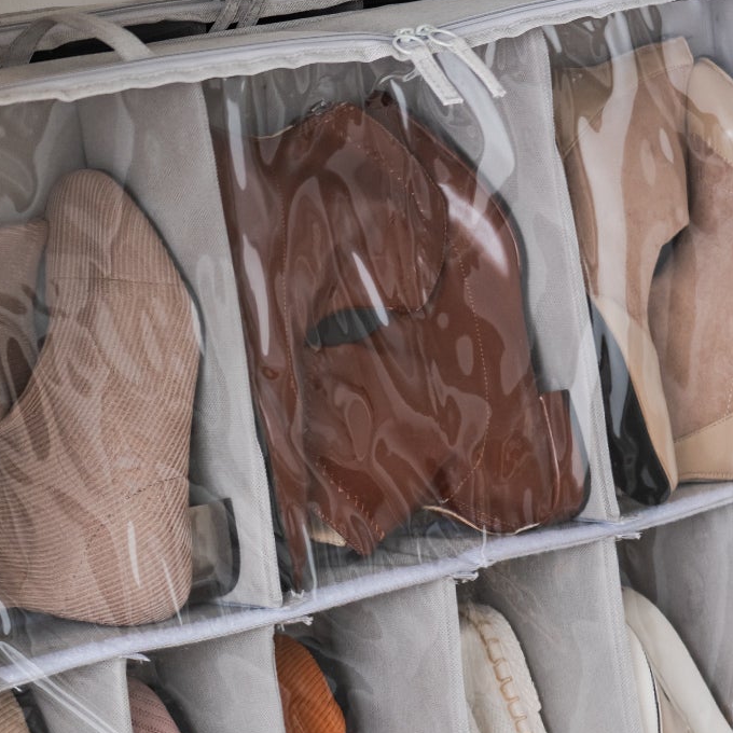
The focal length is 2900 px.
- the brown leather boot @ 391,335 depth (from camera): 4.8 ft
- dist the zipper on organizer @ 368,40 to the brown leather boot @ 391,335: 0.5 ft
